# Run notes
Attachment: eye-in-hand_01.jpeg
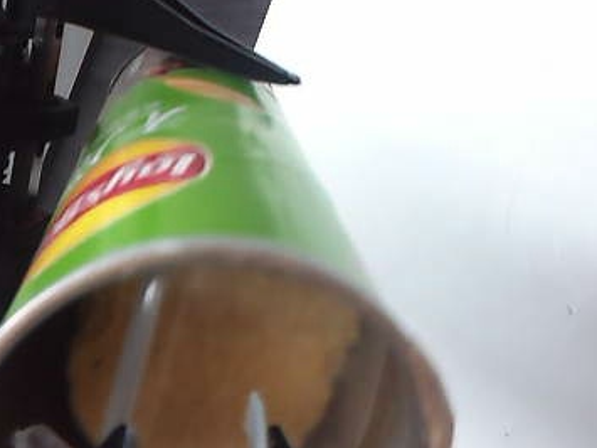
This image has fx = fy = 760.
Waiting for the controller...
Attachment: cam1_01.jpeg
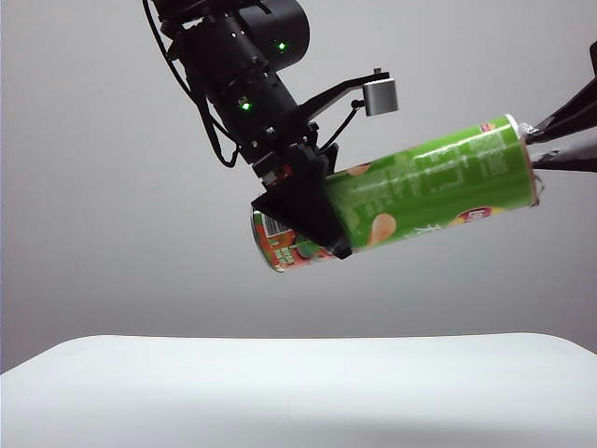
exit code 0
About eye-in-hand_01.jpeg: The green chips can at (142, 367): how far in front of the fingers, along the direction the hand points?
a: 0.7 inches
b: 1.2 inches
b
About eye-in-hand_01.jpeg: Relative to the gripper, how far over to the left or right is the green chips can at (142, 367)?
0.5 inches left
